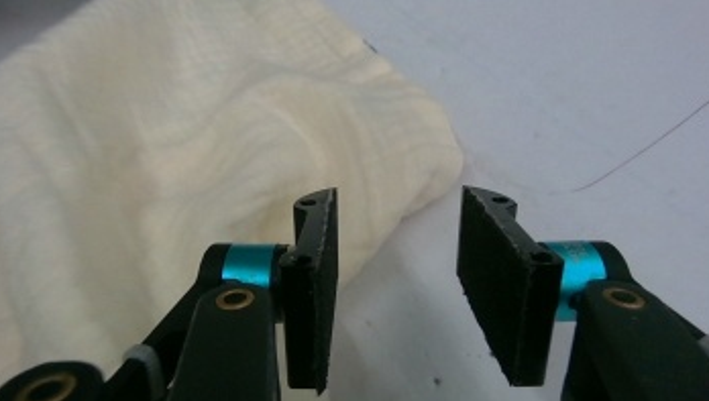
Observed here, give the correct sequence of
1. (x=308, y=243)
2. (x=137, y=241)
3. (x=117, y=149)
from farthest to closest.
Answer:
1. (x=117, y=149)
2. (x=137, y=241)
3. (x=308, y=243)

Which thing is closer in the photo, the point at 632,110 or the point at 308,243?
the point at 308,243

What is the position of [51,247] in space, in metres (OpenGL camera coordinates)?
(-0.085, -0.013, -0.123)

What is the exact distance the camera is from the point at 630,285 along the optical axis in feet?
0.233

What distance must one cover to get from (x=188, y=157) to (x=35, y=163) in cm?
4.9

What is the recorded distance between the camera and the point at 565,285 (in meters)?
0.075

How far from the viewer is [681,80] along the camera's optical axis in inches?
7.17

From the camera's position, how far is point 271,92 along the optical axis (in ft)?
0.560

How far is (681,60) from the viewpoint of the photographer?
18.9cm

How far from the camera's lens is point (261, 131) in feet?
0.537

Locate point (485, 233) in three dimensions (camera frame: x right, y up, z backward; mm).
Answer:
(27, -7, -90)

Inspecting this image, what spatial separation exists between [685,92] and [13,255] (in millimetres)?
244

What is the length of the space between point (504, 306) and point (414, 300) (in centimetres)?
6.5

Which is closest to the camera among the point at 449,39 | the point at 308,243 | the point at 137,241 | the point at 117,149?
the point at 308,243

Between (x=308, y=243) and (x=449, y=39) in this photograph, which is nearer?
(x=308, y=243)

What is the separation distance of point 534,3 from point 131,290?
218 mm

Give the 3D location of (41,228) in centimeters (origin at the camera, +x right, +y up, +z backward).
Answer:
(-9.0, -0.8, -12.7)

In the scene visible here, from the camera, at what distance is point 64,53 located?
17.5 centimetres

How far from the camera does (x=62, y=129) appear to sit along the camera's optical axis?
0.162 metres

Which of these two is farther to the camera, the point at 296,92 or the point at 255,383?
the point at 296,92

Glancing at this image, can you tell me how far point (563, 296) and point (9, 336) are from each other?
0.576 feet

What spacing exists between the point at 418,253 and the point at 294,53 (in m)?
0.113

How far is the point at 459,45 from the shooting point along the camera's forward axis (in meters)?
0.208
